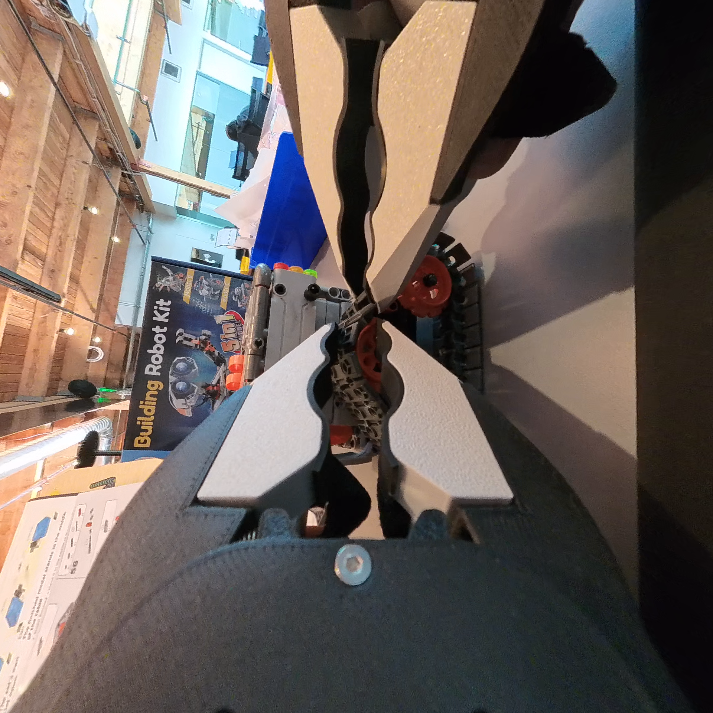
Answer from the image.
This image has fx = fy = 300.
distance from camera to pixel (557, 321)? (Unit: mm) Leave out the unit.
128

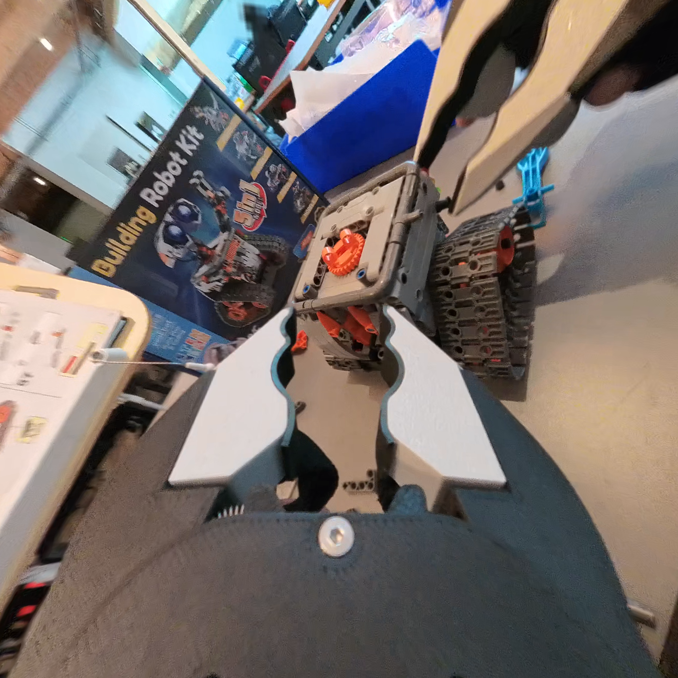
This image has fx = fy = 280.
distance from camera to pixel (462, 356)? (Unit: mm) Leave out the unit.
182

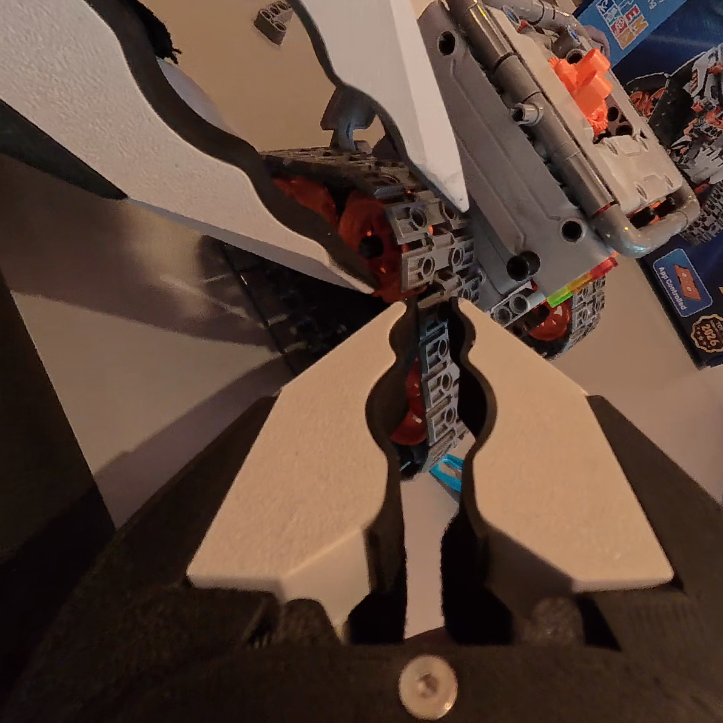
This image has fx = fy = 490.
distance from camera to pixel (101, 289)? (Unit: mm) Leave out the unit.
171

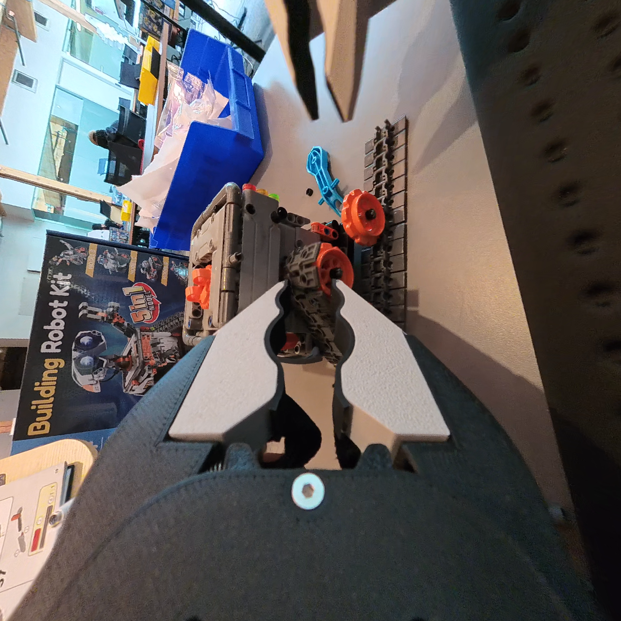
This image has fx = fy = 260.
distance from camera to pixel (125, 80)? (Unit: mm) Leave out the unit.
2702

